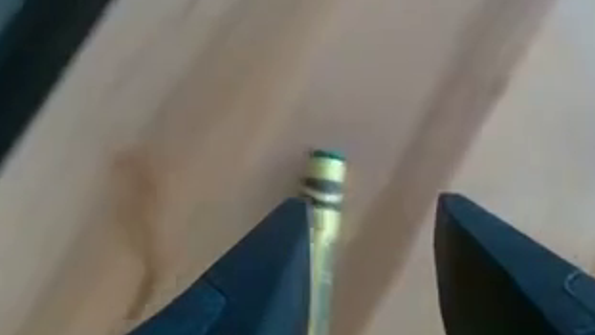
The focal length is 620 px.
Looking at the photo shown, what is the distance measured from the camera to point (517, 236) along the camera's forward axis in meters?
0.087

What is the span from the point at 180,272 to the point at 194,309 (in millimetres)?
76

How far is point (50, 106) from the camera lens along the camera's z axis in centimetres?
15.3

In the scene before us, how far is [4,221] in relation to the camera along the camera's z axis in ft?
0.492

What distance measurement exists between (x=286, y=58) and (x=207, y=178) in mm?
34

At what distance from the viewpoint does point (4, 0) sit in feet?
0.560

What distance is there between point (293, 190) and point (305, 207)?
1.61 inches

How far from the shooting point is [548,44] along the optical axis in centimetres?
13.8

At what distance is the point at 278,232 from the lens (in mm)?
90

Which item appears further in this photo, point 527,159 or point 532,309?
point 527,159

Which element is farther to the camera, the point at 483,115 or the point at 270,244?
the point at 483,115

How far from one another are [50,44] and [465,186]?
0.106 metres

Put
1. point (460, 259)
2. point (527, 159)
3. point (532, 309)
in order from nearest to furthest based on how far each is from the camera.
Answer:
point (532, 309), point (460, 259), point (527, 159)

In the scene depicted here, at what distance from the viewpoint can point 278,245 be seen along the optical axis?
0.280ft

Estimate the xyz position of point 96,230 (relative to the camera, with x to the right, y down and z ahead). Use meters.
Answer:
(-0.047, 0.014, 0.147)

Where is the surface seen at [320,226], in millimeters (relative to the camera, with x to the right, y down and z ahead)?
(5, 13, 138)

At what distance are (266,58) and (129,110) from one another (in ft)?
0.116

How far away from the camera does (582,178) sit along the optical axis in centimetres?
13.3

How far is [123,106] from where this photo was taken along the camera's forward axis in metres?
0.150

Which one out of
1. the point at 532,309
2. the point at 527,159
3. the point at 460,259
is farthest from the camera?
the point at 527,159

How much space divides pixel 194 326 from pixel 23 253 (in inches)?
3.92

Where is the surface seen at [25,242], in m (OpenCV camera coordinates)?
(-0.064, 0.017, 0.149)

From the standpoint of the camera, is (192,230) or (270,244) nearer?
(270,244)
